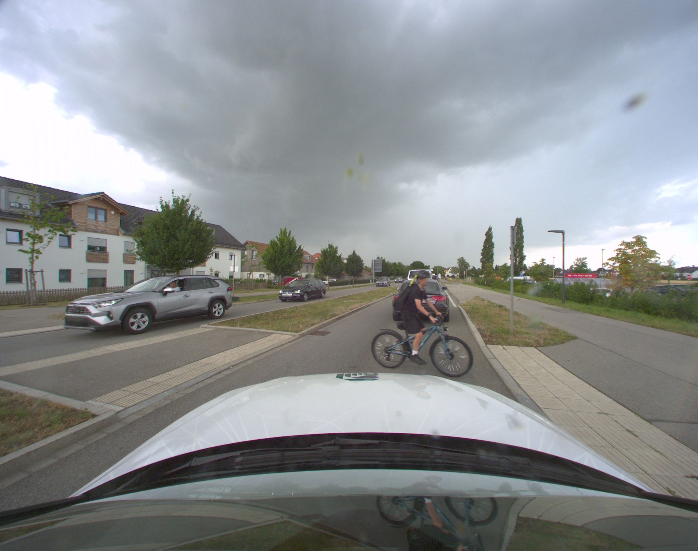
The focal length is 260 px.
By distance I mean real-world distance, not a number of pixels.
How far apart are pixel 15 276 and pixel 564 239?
37.3 metres

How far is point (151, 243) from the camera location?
49.8 ft

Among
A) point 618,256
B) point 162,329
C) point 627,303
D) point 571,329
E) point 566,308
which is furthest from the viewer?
point 618,256

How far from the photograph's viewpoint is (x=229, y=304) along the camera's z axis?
10.3m

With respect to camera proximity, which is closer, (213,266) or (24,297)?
(24,297)

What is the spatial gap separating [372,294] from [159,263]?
553 inches

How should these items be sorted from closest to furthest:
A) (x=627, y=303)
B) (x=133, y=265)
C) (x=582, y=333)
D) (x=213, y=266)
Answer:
(x=582, y=333) → (x=627, y=303) → (x=133, y=265) → (x=213, y=266)

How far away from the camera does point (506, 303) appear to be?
14.1m

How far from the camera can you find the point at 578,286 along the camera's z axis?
1945 centimetres

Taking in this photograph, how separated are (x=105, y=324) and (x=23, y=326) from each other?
5202 mm

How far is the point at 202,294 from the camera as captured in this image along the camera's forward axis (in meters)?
9.18

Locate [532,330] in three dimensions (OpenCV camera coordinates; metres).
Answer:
(4.53, 1.42, 6.61)

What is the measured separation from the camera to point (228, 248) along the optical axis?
128 ft

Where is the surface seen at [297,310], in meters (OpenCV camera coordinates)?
(-2.38, 1.54, 10.99)

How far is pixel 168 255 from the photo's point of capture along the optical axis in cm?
1543

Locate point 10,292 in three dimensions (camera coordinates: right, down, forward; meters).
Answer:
(-25.37, 1.36, 19.32)

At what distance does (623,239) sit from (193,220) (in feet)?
92.4

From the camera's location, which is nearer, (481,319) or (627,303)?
(481,319)

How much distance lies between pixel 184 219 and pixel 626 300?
25.8m

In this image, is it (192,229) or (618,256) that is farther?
(618,256)

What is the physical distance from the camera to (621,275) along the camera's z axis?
707 inches

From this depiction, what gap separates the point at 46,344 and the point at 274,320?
5.34 m

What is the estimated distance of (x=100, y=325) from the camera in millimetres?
6784
